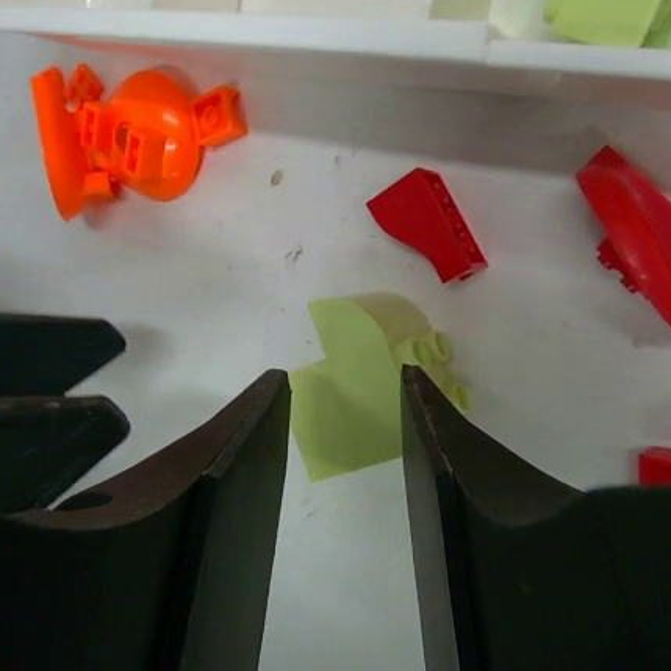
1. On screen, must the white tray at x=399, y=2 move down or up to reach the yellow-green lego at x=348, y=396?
down
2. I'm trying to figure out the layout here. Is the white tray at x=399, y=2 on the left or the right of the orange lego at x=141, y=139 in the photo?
right
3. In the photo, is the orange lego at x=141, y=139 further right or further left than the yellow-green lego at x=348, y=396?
left
